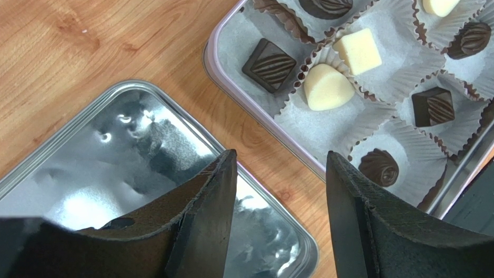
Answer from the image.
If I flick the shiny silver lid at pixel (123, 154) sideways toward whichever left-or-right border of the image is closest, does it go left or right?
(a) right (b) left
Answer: b
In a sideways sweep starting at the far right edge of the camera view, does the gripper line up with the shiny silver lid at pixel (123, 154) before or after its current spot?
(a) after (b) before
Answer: a
